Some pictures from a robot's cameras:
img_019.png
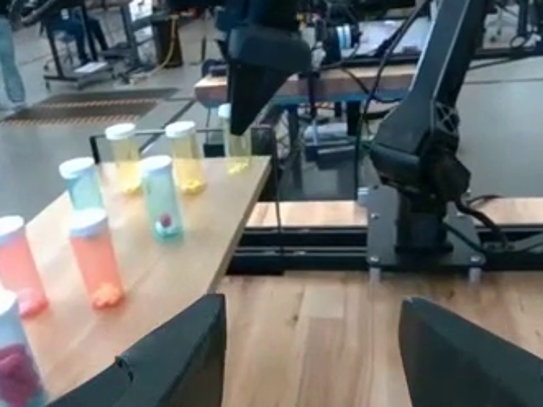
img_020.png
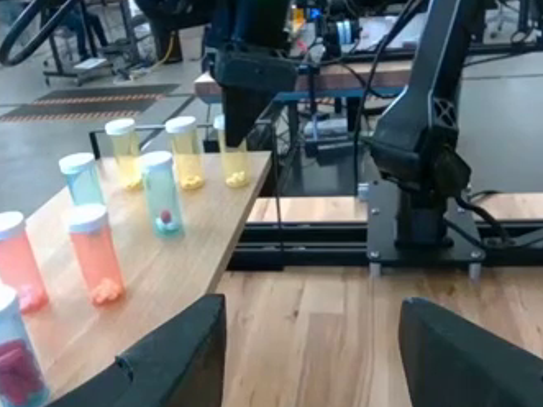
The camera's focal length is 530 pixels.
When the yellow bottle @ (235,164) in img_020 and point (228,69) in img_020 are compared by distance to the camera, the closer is point (228,69) in img_020.
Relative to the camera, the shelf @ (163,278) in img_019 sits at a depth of 36.3cm.
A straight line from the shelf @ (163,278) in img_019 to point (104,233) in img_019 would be 6.1cm long.
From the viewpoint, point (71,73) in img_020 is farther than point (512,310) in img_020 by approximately 505.3cm.
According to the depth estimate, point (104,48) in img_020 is 588.5cm from the camera.
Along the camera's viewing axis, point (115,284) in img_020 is 33.8cm out.
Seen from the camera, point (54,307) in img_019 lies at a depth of 34.2cm.
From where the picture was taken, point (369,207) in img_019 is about 69.8cm away.
